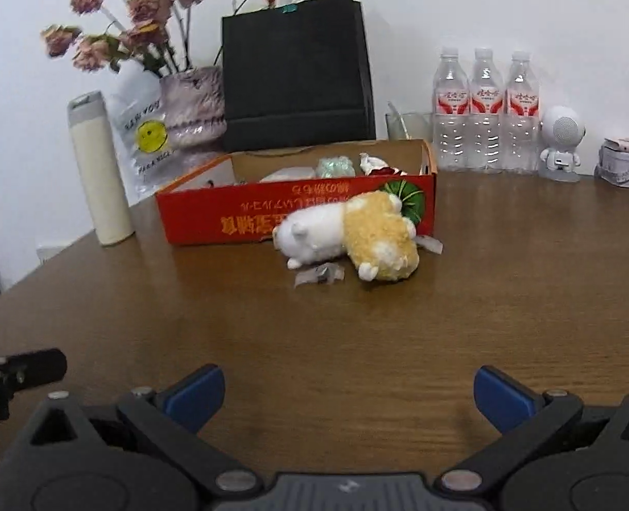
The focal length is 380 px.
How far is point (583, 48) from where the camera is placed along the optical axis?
49.7 centimetres

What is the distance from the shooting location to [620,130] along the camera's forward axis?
0.54 metres

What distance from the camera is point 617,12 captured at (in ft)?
1.42

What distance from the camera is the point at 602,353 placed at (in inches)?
7.75

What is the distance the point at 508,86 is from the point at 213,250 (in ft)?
1.78

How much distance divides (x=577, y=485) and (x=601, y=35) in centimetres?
78.5

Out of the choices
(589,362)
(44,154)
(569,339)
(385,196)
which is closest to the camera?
(589,362)

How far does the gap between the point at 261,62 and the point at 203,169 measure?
8.57 inches

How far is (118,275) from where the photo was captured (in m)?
0.42

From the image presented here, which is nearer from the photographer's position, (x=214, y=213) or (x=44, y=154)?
(x=214, y=213)

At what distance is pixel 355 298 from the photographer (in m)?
0.31

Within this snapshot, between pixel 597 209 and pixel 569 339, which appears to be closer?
pixel 569 339

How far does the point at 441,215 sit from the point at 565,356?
0.28 m

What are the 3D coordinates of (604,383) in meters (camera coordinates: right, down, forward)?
(0.175, 0.076, 0.174)

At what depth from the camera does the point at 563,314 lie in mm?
244

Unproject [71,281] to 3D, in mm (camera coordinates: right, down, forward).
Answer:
(-319, 29, 428)

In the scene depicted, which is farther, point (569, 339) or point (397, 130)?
point (397, 130)

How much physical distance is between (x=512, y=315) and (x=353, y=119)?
432 mm

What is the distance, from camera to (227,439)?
19.1 cm

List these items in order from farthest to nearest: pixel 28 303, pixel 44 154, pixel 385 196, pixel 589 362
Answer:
pixel 44 154 → pixel 28 303 → pixel 385 196 → pixel 589 362

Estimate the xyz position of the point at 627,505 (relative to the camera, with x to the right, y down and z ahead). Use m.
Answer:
(0.047, 0.038, 0.034)

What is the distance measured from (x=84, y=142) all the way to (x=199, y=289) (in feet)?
1.02

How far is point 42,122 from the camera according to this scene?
92.0 centimetres
